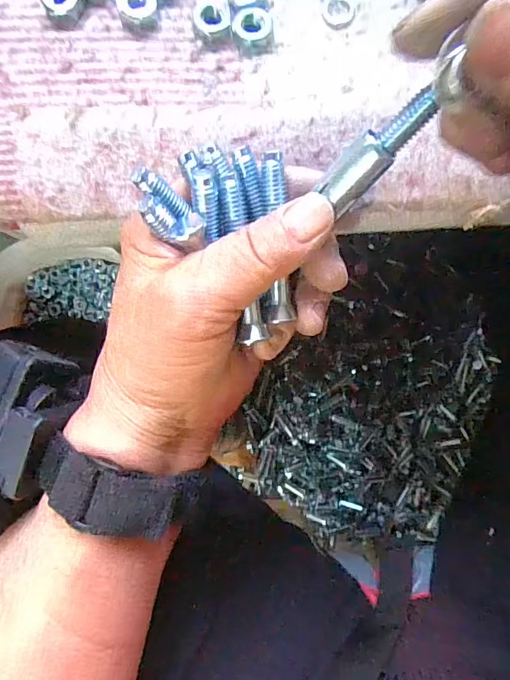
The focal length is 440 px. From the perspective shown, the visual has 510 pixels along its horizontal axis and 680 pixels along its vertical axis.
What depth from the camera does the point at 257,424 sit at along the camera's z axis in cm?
62.2

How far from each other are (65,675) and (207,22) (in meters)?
0.269

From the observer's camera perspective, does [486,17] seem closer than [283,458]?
Yes

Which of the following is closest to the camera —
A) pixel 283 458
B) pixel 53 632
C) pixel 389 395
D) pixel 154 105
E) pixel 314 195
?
pixel 314 195

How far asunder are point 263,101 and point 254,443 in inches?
19.82

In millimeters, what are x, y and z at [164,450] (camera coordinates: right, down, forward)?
(-34, 42, 167)

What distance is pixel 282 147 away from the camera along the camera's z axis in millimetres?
187

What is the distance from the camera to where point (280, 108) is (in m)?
0.186

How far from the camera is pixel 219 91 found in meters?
0.189

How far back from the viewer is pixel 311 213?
14.0 centimetres

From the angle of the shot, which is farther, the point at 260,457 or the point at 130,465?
the point at 260,457

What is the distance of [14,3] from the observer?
0.191m

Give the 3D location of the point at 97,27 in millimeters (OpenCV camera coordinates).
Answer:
(-69, -136, 192)

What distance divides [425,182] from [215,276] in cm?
11.5

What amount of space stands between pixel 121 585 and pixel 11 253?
1.636 ft

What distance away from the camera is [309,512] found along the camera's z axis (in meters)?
0.629

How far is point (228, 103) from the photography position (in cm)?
18.8

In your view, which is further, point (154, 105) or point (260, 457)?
point (260, 457)

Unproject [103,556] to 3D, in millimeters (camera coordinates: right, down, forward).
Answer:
(-56, 80, 164)

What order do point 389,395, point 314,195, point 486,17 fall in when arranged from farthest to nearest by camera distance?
point 389,395, point 314,195, point 486,17

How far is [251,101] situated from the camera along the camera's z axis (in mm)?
188

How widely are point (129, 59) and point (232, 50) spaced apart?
45mm

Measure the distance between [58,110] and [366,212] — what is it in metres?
0.144
